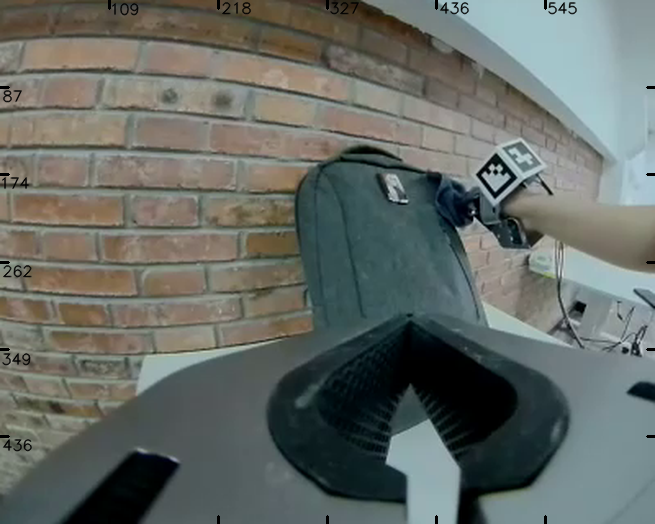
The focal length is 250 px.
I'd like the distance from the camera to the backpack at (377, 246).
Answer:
About 32.1 cm
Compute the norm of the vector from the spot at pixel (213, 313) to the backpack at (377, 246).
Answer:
About 32.5 cm
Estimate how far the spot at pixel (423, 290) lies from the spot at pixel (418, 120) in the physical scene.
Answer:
About 38.6 cm
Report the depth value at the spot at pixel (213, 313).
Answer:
About 46.3 cm
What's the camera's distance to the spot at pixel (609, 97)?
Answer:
About 59.2 cm
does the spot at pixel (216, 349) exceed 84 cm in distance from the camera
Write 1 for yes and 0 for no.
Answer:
0
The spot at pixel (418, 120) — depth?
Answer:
About 45.3 cm
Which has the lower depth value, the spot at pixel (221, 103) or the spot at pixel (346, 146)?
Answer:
The spot at pixel (221, 103)
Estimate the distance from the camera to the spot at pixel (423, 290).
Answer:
About 30.6 cm
